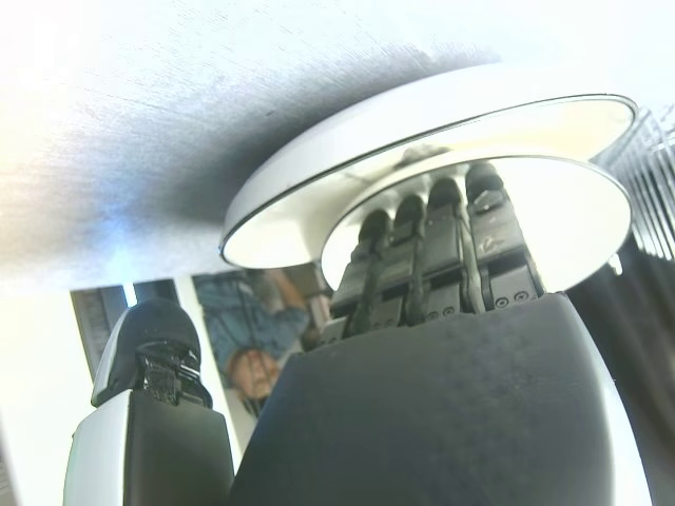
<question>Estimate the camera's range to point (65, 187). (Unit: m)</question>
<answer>0.120</answer>
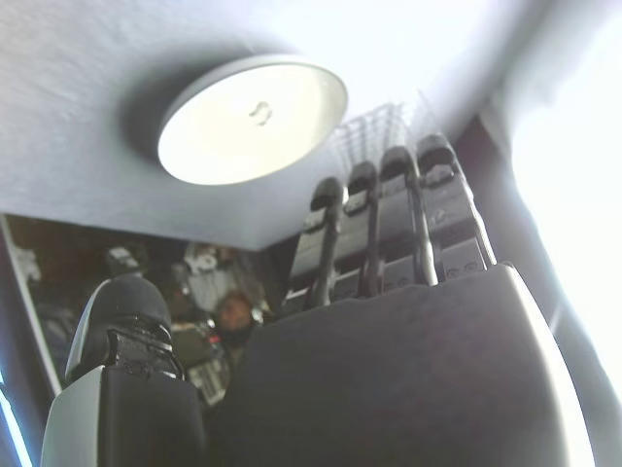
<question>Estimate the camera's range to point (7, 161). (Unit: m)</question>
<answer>0.244</answer>
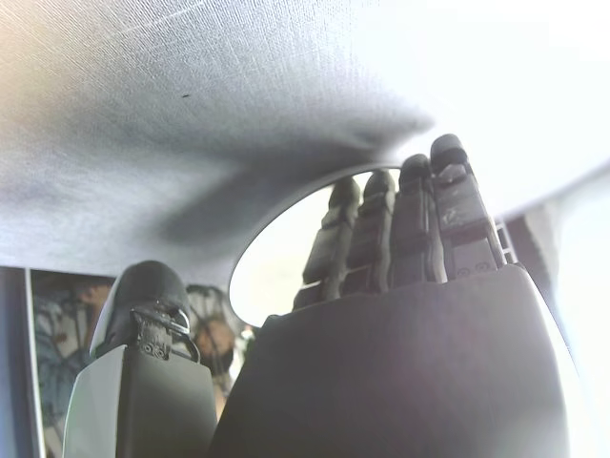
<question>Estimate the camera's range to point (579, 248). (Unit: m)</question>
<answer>0.542</answer>
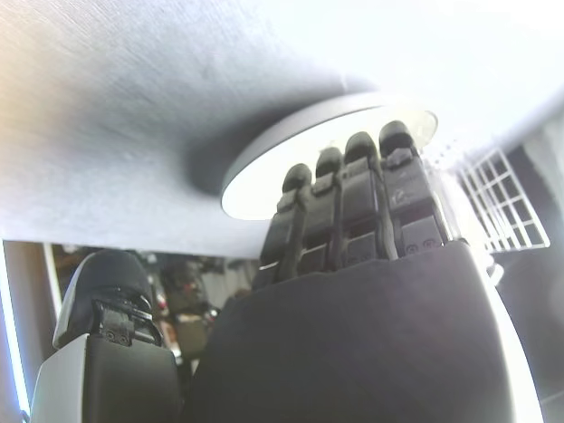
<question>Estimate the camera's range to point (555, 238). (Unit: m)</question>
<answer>0.555</answer>
